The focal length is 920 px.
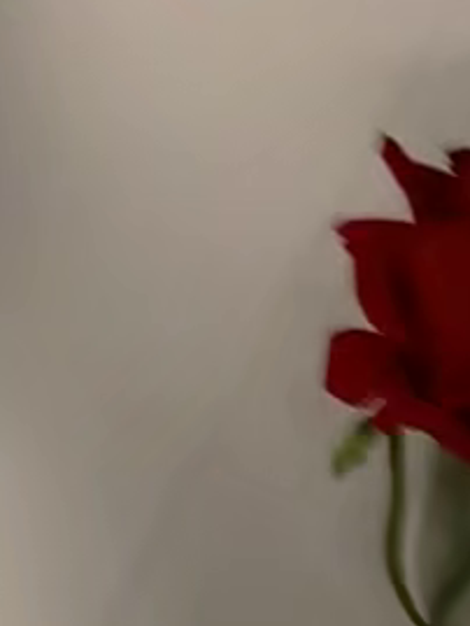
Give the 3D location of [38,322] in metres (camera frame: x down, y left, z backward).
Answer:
(0.004, 0.082, -0.378)

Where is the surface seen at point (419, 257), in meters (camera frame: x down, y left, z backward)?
(-0.011, -0.038, -0.192)

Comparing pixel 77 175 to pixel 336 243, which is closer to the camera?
pixel 336 243

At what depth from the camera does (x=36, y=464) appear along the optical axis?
0.361 metres

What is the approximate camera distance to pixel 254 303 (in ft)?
0.997

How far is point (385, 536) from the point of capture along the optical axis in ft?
0.839

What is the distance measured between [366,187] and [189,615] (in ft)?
0.484

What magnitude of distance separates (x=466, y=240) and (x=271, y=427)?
0.121 meters

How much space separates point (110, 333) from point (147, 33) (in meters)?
0.124

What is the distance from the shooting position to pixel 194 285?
323 millimetres

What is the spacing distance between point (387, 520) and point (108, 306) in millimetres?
145

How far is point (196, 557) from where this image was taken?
298 millimetres

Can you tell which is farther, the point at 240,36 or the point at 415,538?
the point at 240,36

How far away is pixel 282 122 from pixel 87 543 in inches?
6.54

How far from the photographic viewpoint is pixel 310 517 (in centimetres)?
27.3

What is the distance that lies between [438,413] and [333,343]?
1.42 inches

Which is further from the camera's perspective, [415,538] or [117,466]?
[117,466]

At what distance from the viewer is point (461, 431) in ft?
0.608

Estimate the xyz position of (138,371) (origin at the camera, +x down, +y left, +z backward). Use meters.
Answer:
(0.021, 0.036, -0.333)

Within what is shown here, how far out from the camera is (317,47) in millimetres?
309

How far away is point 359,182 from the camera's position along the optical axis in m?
0.287
